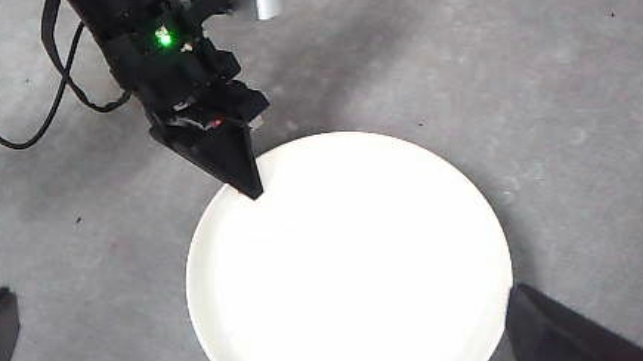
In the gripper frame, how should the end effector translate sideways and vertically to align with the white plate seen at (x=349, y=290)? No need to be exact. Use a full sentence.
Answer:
The alignment correction needed for the white plate seen at (x=349, y=290) in gripper coordinates is 6cm right and 18cm down.
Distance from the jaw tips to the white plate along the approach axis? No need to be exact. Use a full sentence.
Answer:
The approach depth from the fingertips to the white plate is about 28cm.
